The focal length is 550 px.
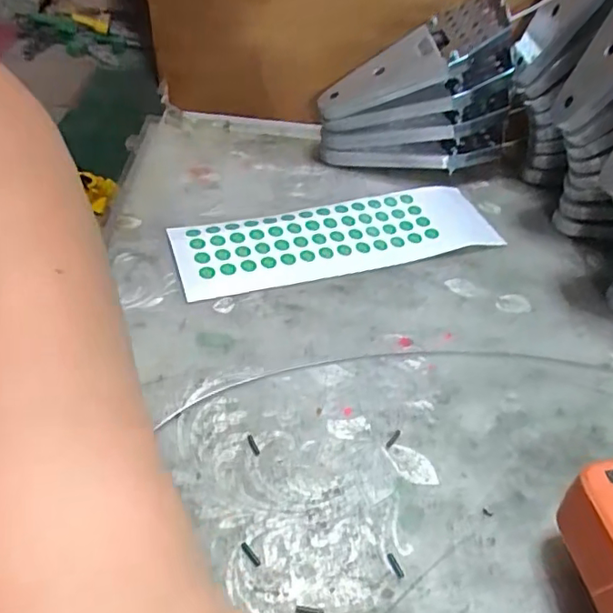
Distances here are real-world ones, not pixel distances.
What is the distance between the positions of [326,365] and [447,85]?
0.723ft

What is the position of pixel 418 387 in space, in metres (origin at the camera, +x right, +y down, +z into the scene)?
(0.059, 0.043, 0.291)

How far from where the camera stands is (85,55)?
2421 mm

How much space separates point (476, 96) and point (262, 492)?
0.307m

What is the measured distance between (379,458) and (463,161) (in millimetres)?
262

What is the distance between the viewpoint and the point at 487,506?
0.249m

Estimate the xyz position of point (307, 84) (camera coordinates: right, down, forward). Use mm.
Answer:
(1, -187, 464)

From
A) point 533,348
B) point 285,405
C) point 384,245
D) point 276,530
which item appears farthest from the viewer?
point 384,245

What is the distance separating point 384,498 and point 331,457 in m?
0.030

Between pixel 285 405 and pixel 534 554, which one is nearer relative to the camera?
pixel 534 554

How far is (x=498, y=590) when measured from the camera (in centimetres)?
22.4

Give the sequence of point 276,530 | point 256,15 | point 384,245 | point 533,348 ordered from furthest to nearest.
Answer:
point 256,15 > point 384,245 > point 533,348 > point 276,530

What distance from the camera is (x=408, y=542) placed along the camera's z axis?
0.769 feet

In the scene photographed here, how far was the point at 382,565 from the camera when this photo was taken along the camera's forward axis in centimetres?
22.7

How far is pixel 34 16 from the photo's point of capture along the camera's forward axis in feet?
7.785

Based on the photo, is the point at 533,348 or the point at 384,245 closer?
the point at 533,348

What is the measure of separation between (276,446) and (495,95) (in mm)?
298

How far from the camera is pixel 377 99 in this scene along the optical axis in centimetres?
39.7

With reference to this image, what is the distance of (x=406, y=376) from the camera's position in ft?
0.971

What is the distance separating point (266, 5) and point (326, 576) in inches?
14.98

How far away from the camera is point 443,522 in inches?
9.54

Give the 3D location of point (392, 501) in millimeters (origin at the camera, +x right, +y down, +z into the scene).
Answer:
(39, 88, 247)
